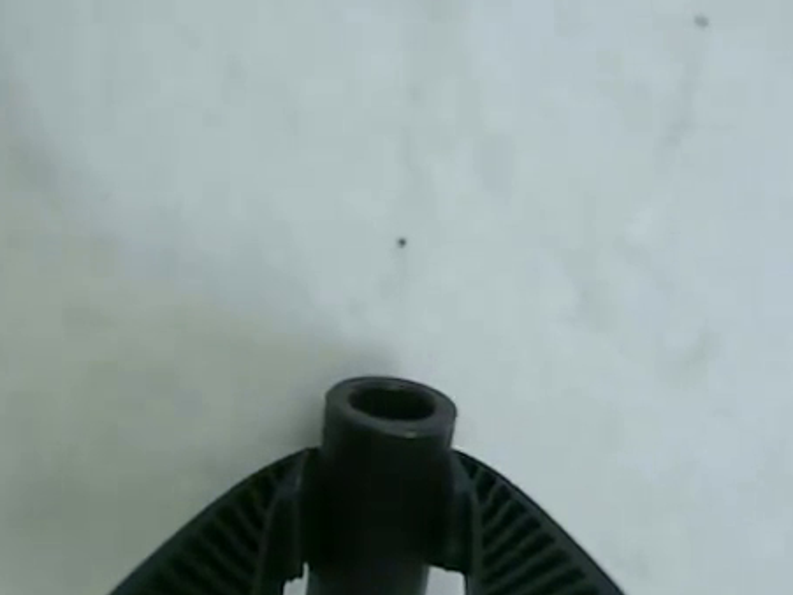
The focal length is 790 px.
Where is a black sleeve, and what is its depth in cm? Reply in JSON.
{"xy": [391, 439], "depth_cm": 10.9}
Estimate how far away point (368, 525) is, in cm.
11.4
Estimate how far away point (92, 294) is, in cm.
11.8
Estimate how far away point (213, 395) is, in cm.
12.3
